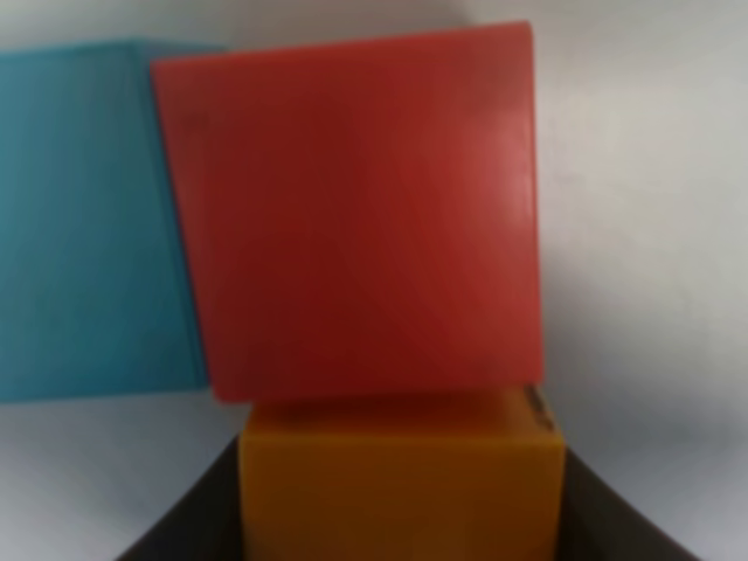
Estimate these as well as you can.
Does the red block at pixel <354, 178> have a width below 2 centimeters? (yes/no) no
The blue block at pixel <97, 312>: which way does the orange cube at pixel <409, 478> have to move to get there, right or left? left
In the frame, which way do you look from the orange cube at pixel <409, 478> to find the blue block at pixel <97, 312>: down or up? up
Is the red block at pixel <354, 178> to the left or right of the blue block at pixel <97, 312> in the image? right
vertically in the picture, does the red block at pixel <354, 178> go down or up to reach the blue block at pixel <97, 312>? down
